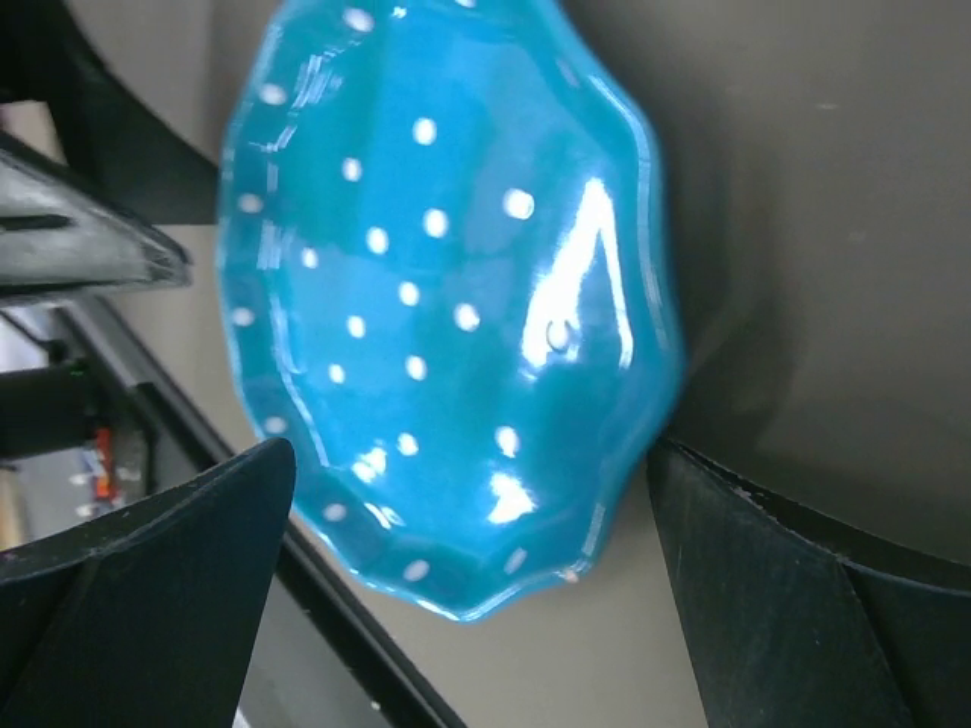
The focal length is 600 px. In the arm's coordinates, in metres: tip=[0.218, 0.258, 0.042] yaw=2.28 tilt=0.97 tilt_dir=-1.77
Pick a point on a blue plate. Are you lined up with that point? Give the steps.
Blue plate: at (449, 307)
Where the gripper would land if lowered straight down: (526, 431)
Gap right in the image: about -0.029 m
Gap up in the image: about 0.033 m
Image right, in the arm's axes = (cos(yaw), sin(yaw)) = (cos(2.28), sin(2.28)) = (-0.651, 0.759)
Image up, in the arm's axes = (-sin(yaw), cos(yaw)) = (-0.759, -0.651)
Move = gap right * image right + gap up * image up = -0.029 * (-0.651, 0.759) + 0.033 * (-0.759, -0.651) = (-0.006, -0.043) m
New position = tip + move = (0.218, 0.258) + (-0.006, -0.043) = (0.212, 0.215) m
Distance to move = sqrt((-0.006)^2 + (-0.043)^2) = 0.043 m
Lined up (within 0.02 m)? 0.043 >= 0.02, so no
